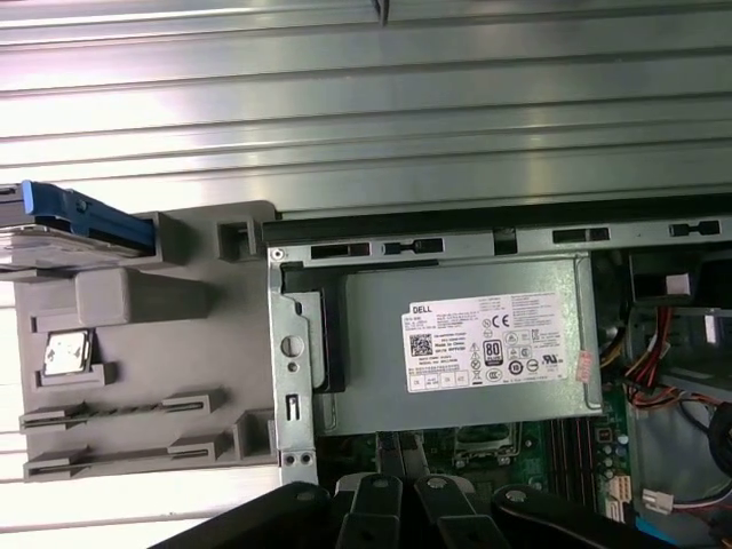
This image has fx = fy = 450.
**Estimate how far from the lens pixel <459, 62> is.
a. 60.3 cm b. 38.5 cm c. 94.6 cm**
b

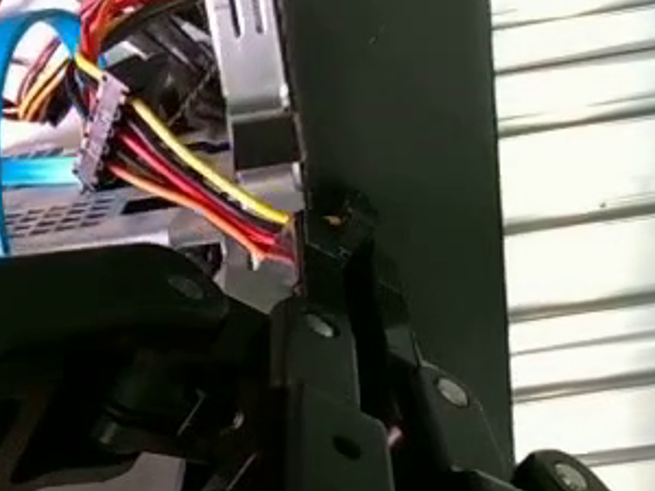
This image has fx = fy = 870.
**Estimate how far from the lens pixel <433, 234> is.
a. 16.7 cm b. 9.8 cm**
a

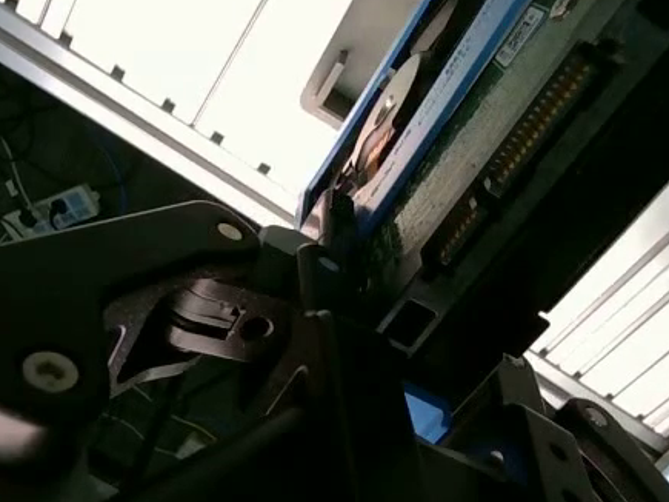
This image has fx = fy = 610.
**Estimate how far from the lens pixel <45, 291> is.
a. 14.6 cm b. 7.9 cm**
b

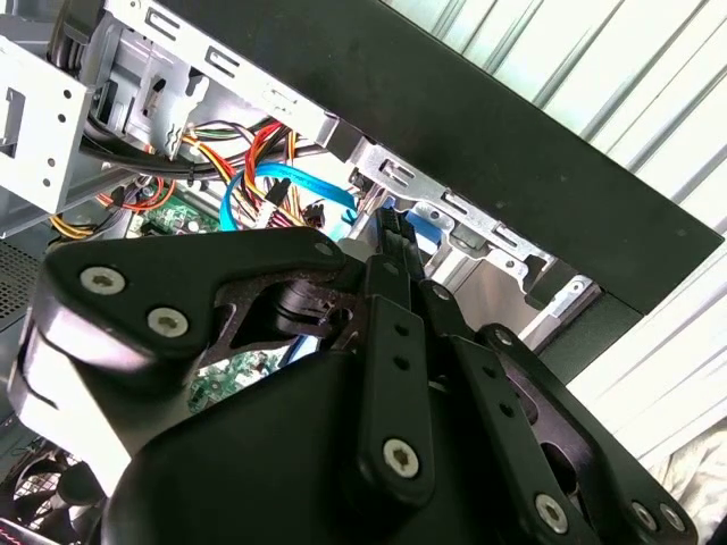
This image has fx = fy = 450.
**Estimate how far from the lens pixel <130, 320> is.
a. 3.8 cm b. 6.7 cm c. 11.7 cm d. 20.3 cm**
b

